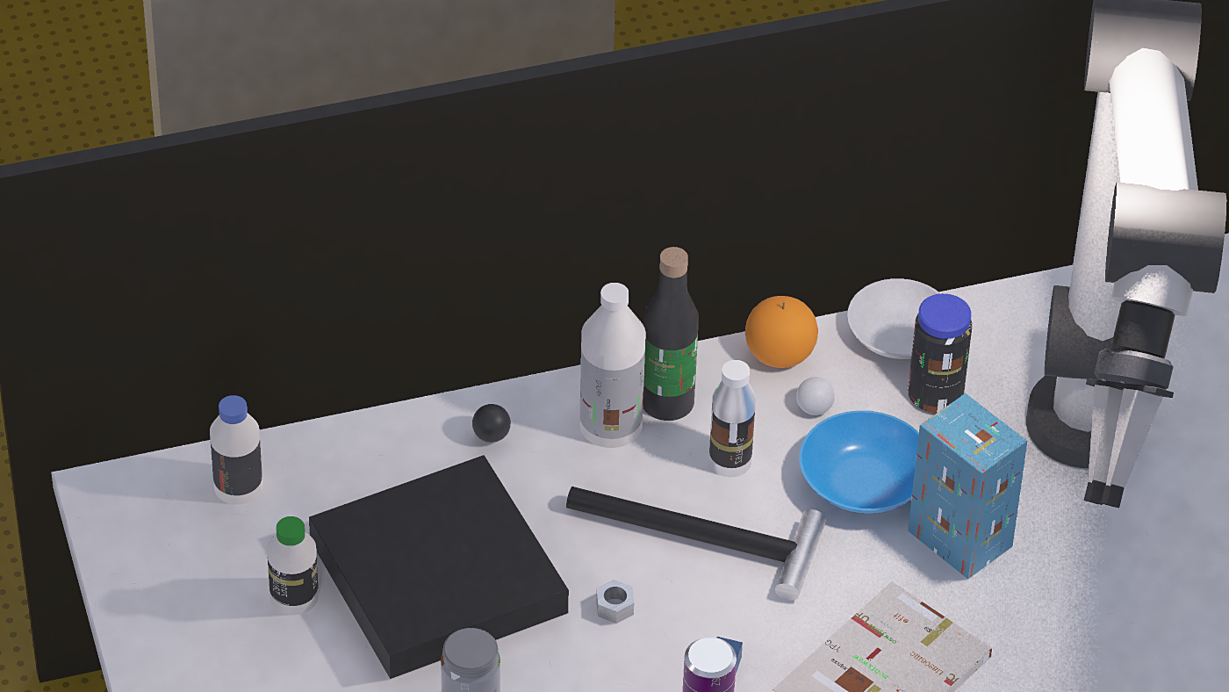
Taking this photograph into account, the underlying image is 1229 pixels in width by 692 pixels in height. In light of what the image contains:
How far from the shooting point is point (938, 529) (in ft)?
14.593

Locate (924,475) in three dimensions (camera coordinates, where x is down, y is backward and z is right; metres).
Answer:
(0.138, -4.414, 0.332)

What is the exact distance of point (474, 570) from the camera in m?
4.395

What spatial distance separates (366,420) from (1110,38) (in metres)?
0.972

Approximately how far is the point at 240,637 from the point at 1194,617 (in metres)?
1.018

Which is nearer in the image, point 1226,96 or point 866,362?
point 866,362

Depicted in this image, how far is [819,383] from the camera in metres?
4.587

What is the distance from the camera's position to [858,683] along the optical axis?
4.336 meters

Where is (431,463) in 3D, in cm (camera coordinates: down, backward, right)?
(12.9, -455.1, -20.2)

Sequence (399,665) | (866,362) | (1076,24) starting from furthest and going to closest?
1. (1076,24)
2. (866,362)
3. (399,665)

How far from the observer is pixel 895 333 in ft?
15.401

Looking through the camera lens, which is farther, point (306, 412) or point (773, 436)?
point (306, 412)

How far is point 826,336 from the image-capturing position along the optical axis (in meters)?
4.694

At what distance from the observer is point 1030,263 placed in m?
5.307

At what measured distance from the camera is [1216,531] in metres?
4.507

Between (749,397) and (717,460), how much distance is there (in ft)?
0.329

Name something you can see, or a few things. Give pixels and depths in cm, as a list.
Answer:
- bowl (861, 460): 456.2 cm
- bottle (612, 371): 448.1 cm

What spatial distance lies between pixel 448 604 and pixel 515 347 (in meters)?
0.822
